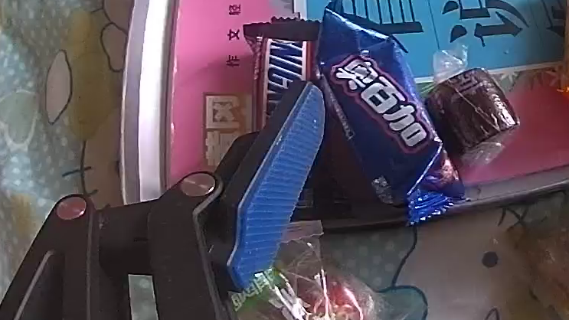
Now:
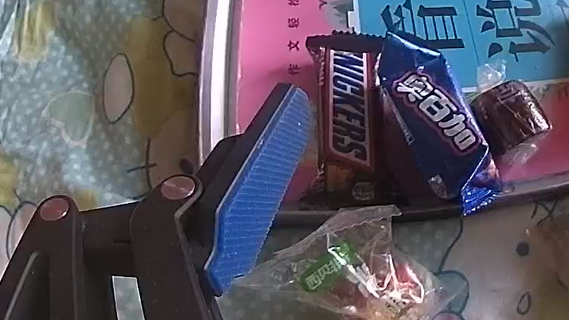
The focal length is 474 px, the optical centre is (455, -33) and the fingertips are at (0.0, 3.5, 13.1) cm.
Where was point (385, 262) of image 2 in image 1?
[315, 284]
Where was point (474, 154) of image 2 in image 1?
[424, 151]
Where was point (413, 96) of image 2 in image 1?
[355, 84]
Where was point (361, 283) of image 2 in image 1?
[286, 308]
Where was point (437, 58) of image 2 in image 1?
[385, 41]
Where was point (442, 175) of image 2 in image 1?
[386, 177]
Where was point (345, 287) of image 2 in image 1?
[270, 311]
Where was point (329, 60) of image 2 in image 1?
[266, 50]
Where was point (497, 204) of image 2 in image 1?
[456, 212]
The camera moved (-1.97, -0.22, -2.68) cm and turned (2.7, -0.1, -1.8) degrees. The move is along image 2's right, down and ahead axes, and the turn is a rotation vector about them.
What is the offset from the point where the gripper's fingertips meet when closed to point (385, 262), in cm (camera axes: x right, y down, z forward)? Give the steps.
Same point in image 1: (315, 284)
Lens distortion: too large to triangulate
Estimated depth ≈ 12.9 cm
Right of the camera ≈ -2.3 cm
Down from the camera ≈ 9.4 cm
Offset = (right, down, depth) - fingertips = (-2.3, 9.4, 12.9) - (0.0, 3.5, 13.1) = (-2.3, 5.9, -0.2) cm
Between the fingers? no
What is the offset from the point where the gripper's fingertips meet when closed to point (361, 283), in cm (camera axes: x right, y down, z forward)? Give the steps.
Same point in image 1: (286, 308)
Lens distortion: too large to triangulate
Estimated depth ≈ 12.1 cm
Right of the camera ≈ -2.9 cm
Down from the camera ≈ 9.8 cm
Offset = (right, down, depth) - fingertips = (-2.9, 9.8, 12.1) - (0.0, 3.5, 13.1) = (-2.9, 6.3, -1.0) cm
Between the fingers? no
